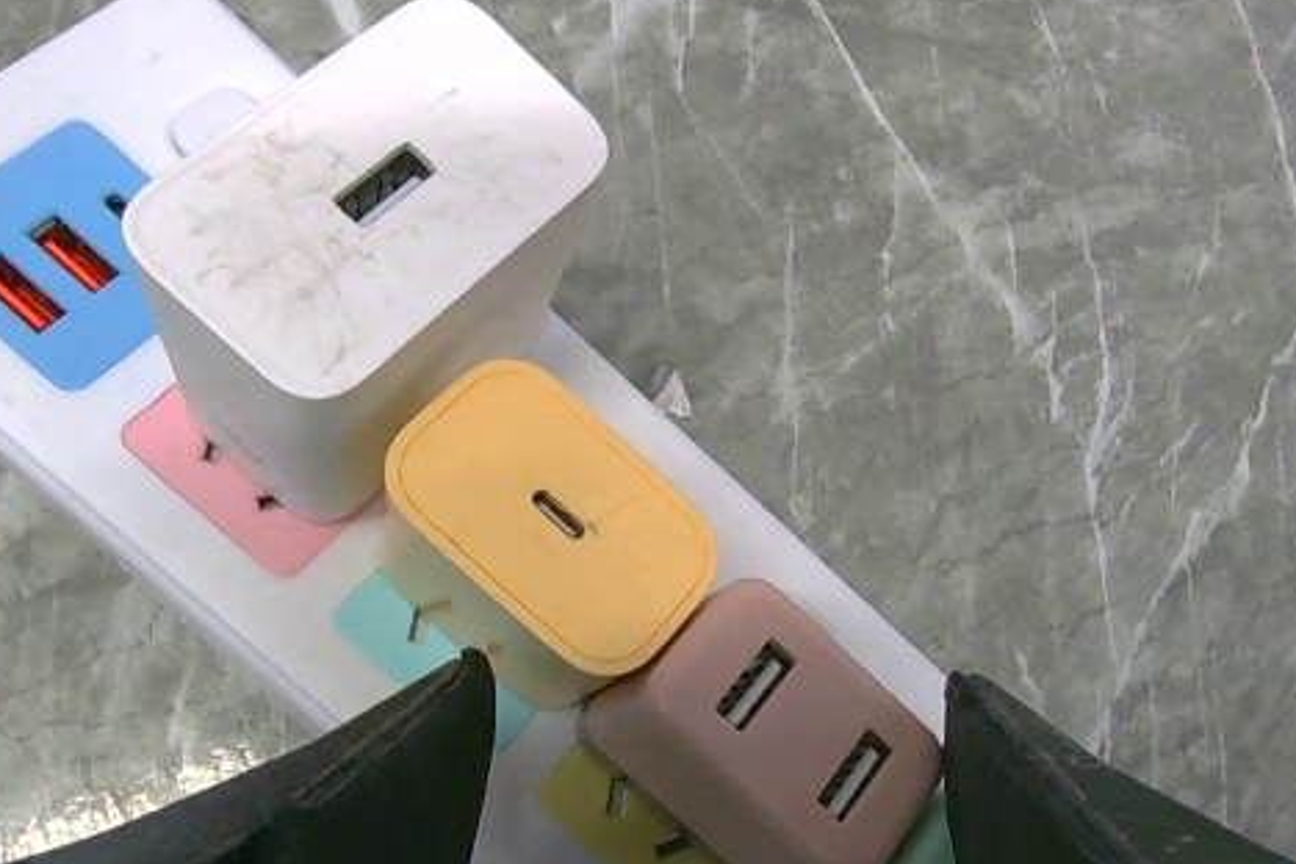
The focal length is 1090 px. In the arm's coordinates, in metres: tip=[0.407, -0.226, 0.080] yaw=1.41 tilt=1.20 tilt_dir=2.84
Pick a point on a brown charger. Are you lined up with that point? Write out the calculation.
Brown charger: at (762, 765)
Going straight down, the gripper lands at: (714, 692)
Gap right in the image ≈ 0.004 m
Gap up in the image ≈ -0.011 m
Image right, in the arm's axes = (cos(yaw), sin(yaw)) = (cos(1.41), sin(1.41)) = (0.160, 0.987)
Image up, in the arm's axes = (-sin(yaw), cos(yaw)) = (-0.987, 0.160)
Move = gap right · image right + gap up · image up = 0.004 · (0.160, 0.987) + (-0.011) · (-0.987, 0.160) = (0.011, 0.002) m
Goal = tip + move = (0.407, -0.226) + (0.011, 0.002) = (0.418, -0.224) m
Distance to move = √(0.011² + 0.002²) = 0.011 m
Lined up (within 0.02 m)? 0.011 < 0.02, so yes
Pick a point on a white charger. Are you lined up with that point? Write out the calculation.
White charger: at (361, 236)
Going straight down, the gripper lands at: (714, 692)
Gap right in the image ≈ -0.052 m
Gap up in the image ≈ 0.045 m
Image right, in the arm's axes = (cos(yaw), sin(yaw)) = (cos(1.41), sin(1.41)) = (0.160, 0.987)
Image up, in the arm's axes = (-sin(yaw), cos(yaw)) = (-0.987, 0.160)
Move = gap right · image right + gap up · image up = -0.052 · (0.160, 0.987) + 0.045 · (-0.987, 0.160) = (-0.053, -0.044) m
Goal = tip + move = (0.407, -0.226) + (-0.053, -0.044) = (0.354, -0.270) m
Distance to move = √((-0.053)² + (-0.044)²) = 0.069 m
Lined up (within 0.02 m)? 0.069 ≥ 0.02, so no
